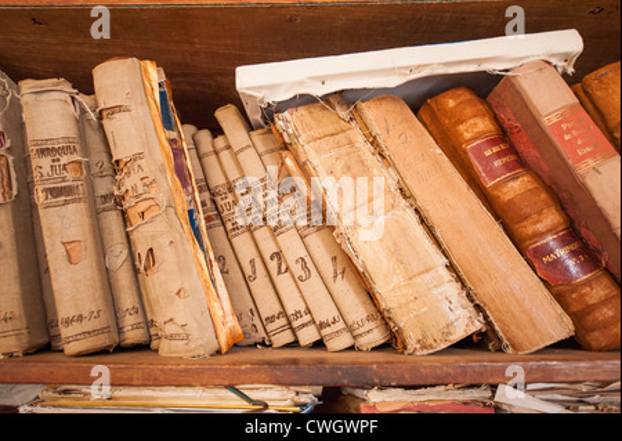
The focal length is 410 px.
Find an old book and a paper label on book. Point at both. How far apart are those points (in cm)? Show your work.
Old book: at (159, 213), depth ≈ 43.3 cm
Paper label on book: at (579, 137), depth ≈ 40.7 cm
Difference across the image ≈ 43.1 cm
Depth difference = 43.3 − 40.7 = 2.6 cm
Total distance = √(difference across the image² + depth difference²) = √(43.1² + 2.6²) = 43.2 cm
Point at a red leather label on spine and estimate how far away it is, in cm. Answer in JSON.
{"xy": [563, 259], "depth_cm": 40.8}
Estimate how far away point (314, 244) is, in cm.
48.0
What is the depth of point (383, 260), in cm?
42.6
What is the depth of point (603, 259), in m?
0.40
